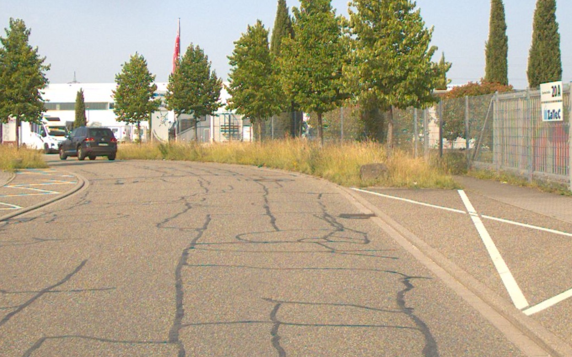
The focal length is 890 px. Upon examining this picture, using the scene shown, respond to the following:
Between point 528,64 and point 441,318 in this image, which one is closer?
point 441,318

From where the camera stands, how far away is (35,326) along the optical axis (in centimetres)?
696

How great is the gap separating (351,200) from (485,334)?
11.6 metres

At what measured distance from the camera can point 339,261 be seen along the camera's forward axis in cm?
1028

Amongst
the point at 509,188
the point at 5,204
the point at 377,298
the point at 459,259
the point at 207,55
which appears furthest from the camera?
the point at 207,55

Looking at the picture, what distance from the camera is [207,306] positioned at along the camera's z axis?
7.71 metres

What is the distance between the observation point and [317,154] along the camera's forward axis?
27124mm

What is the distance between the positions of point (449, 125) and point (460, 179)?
4.50m

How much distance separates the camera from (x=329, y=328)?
6.94m

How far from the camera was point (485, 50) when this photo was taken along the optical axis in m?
43.6

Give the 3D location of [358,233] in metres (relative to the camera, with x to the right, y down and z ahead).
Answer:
(1.04, 0.75, 12.93)

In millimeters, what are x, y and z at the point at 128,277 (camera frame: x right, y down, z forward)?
(-1603, 959, 9118)

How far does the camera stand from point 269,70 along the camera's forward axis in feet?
126

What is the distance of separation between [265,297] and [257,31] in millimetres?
30634

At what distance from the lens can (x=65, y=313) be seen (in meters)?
7.45

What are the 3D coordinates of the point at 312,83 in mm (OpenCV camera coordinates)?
(890, -3032, 29632)

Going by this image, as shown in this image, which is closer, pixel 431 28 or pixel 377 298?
pixel 377 298

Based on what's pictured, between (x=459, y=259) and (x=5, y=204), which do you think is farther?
(x=5, y=204)

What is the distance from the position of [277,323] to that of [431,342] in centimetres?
127

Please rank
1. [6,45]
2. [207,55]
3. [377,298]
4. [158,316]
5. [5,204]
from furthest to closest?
[207,55], [6,45], [5,204], [377,298], [158,316]

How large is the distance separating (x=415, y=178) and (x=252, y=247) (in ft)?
33.9

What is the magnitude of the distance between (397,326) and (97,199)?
44.2 feet

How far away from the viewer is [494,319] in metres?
7.37
